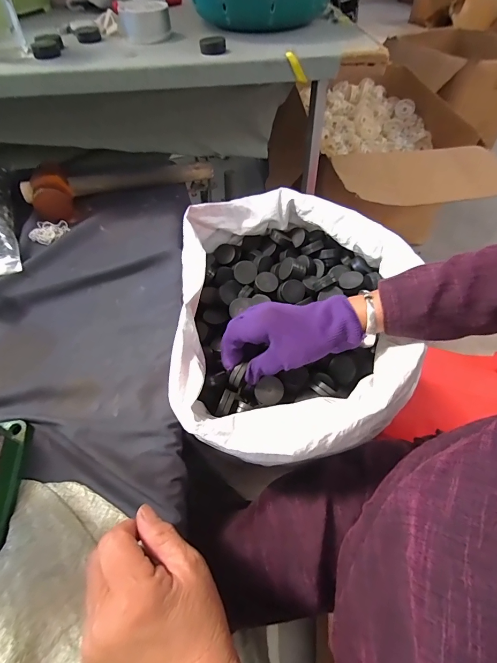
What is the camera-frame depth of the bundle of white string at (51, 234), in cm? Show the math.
Opposite edges: (29, 232), (69, 231)
Actual span across the line of sight ≈ 5.9 cm
Span in pixels = √((69 - 29)² + (232 - 231)²) = 40 px
Focal length ≈ 340 px
Depth = focal length × actual span / span in pixels = 340 × 5.9 / 40 = 50.2 cm
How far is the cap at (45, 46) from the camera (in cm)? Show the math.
Opposite edges: (30, 46), (63, 46)
Actual span across the line of sight ≈ 4.3 cm
Span in pixels = 63 - 30 = 33 px
Depth = focal length × actual span / span in pixels = 340 × 4.3 / 33 = 44.3 cm
